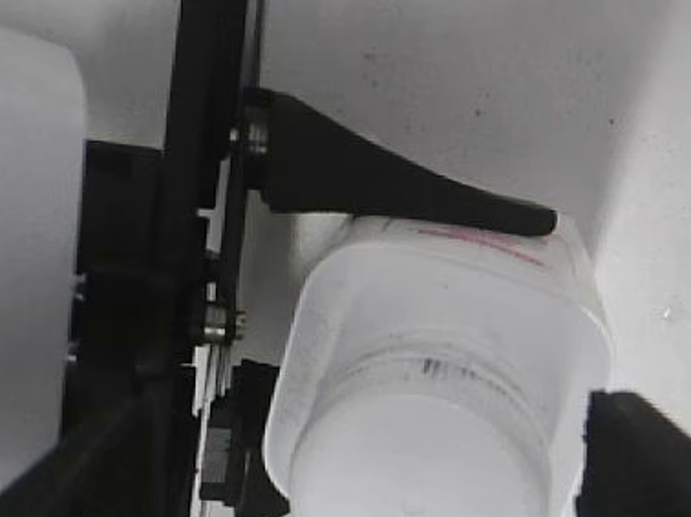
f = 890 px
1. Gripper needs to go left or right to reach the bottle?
To bring the tool in line with the bottle, nudge it right.
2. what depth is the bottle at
From the look of it, the bottle is 14.0 centimeters from the camera.
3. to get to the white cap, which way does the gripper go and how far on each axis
Your fingertips get to the white cap if you move the hand 0.7 centimeters right, 0.9 centimeters down and 0.6 centimeters forward.
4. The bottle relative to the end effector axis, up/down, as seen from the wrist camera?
The up/down offset of the bottle from the tool axis, in the tool frame, is 0.5 centimeters up.
